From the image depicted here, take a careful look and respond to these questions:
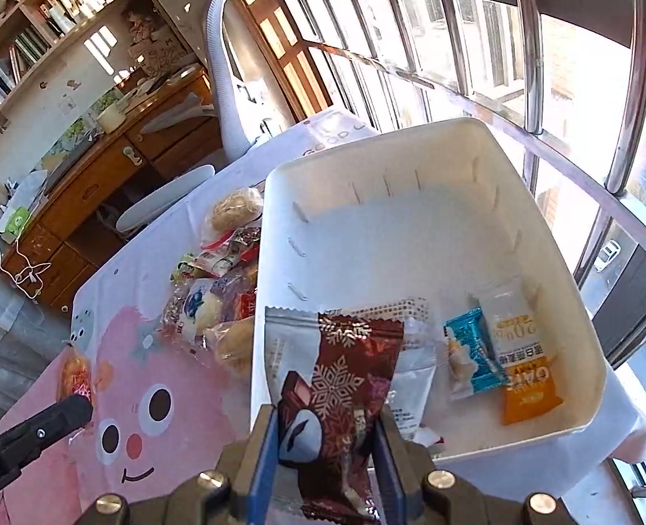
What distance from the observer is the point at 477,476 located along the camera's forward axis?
0.22 meters

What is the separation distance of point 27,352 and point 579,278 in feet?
6.48

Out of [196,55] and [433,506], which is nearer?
[433,506]

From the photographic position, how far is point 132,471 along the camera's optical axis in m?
0.33

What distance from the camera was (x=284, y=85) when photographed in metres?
0.92

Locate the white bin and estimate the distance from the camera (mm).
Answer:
(566, 312), 208 mm

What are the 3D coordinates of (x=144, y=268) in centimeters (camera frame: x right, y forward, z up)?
(-30.4, 53.7, -0.1)

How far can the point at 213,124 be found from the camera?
113.5cm

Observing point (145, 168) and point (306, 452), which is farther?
point (145, 168)

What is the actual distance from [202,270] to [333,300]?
0.17 meters

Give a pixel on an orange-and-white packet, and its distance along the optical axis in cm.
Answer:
(521, 365), 23.6 cm

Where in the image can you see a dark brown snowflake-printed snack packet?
(351,387)

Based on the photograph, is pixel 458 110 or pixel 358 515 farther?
pixel 458 110

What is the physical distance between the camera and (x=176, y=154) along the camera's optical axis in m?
1.15

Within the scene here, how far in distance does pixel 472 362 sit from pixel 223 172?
527 millimetres

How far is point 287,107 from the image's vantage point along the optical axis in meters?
1.04

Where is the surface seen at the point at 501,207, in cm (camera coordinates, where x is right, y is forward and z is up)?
(18.5, 32.9, 6.4)

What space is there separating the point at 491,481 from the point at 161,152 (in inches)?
50.89

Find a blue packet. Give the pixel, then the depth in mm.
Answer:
(473, 354), 249 mm

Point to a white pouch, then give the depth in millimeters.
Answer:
[408,371], 210 millimeters

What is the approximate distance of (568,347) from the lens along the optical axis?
20.6 centimetres

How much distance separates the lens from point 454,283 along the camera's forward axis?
1.050 feet
